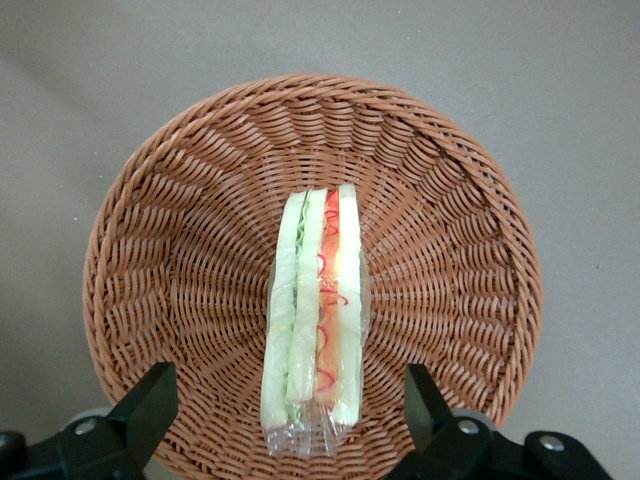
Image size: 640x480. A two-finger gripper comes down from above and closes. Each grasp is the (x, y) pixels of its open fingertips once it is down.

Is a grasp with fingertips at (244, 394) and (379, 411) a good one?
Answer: Yes

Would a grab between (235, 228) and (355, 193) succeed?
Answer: No

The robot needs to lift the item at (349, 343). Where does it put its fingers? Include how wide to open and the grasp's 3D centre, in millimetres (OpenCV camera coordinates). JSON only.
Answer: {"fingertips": [[236, 361], [389, 333]], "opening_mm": 81, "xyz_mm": [-5, 53, 202]}

